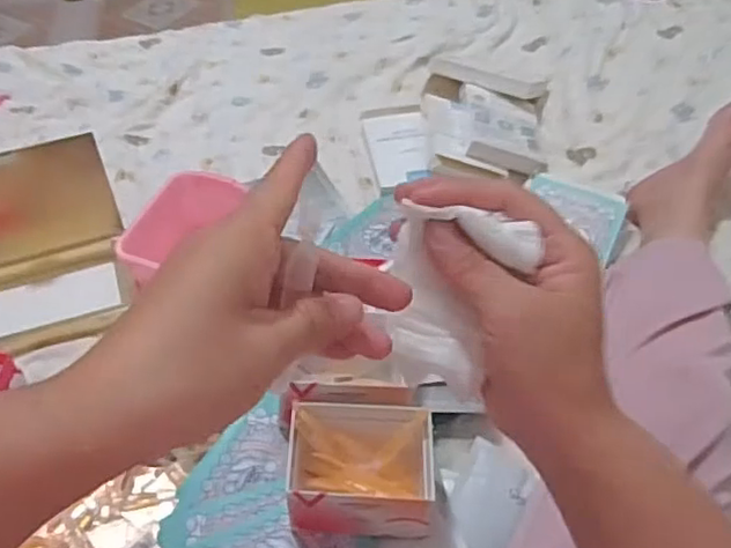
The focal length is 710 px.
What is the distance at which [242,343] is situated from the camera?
22.4 centimetres

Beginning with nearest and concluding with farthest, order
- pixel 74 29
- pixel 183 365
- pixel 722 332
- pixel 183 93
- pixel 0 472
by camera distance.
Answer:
pixel 0 472 → pixel 183 365 → pixel 722 332 → pixel 183 93 → pixel 74 29

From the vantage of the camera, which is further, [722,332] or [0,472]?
[722,332]

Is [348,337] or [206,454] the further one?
[206,454]

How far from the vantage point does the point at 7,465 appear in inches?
7.43

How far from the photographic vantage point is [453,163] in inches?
36.74

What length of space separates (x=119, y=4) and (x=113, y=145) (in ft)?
5.67

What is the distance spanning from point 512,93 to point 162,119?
526mm

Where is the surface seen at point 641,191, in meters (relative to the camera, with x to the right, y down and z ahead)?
(0.346, -0.104, 0.944)

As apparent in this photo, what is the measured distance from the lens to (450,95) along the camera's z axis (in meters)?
1.10

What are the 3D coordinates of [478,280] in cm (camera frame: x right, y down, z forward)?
(4.4, 0.3, 28.8)

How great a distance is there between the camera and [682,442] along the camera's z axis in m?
0.57

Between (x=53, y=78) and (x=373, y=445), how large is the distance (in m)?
0.92

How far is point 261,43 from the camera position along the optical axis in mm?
1235

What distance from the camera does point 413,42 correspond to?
122.0cm

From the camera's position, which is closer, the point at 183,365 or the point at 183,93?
the point at 183,365

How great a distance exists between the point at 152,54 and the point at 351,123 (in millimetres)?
428

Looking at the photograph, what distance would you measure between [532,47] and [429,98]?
0.26 meters

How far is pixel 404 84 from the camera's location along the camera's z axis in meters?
1.14

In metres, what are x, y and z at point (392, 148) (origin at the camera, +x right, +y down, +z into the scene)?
(0.035, -0.174, 1.003)

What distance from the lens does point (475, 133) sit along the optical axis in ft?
3.16

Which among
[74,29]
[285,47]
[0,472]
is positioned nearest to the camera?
[0,472]

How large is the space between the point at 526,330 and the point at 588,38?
1066 mm
